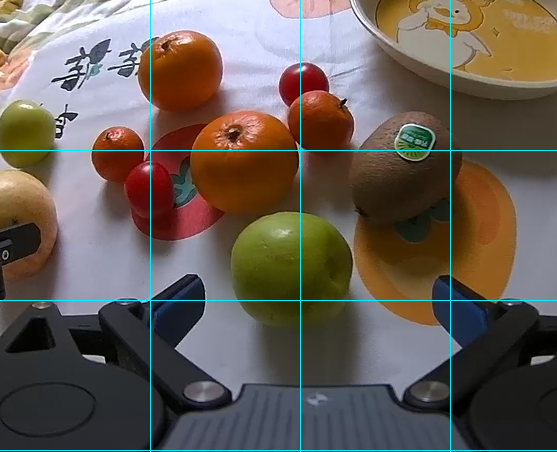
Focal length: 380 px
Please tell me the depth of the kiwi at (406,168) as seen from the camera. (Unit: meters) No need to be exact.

0.17 m.

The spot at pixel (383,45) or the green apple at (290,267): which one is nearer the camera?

The green apple at (290,267).

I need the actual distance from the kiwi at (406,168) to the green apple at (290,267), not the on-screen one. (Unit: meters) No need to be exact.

0.07 m.

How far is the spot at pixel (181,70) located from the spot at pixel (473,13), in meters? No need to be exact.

0.23 m.

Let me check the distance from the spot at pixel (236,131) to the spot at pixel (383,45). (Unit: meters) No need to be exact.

0.11 m.

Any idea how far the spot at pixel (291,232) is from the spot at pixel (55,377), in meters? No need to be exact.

0.11 m.

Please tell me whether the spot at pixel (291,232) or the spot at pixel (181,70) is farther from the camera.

The spot at pixel (181,70).

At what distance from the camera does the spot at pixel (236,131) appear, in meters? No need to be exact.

0.19 m.

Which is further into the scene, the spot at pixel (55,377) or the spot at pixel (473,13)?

The spot at pixel (473,13).

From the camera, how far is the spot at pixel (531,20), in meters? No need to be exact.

0.23 m.

